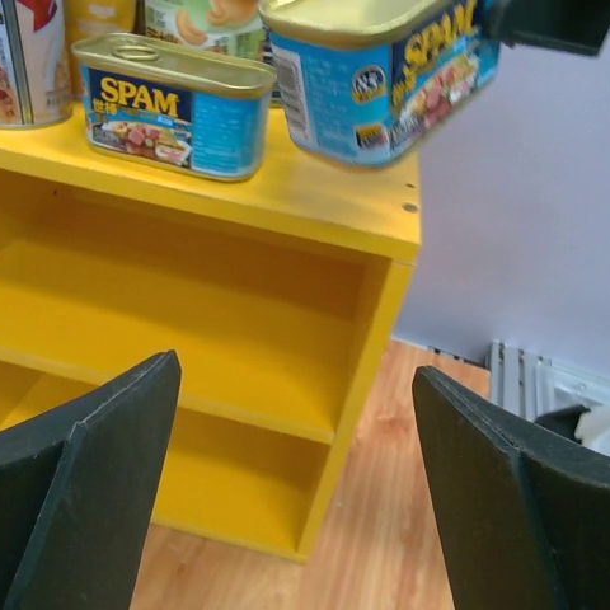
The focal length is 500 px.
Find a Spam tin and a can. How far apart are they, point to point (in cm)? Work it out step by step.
Spam tin: at (167, 104), depth ≈ 24.3 cm
Can: at (3, 50), depth ≈ 25.0 cm
Offset in the image plane ≈ 9.2 cm
Depth offset = 25.0 - 24.3 = 0.7 cm
Straight-line distance = √(offset in the image plane² + depth offset²) = √(9.2² + 0.7²) = 9.2 cm
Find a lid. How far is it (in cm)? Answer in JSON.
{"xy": [172, 64], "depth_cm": 25.0}
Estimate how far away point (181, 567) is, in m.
0.44
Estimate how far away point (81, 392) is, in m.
0.55
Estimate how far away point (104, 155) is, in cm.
26.7
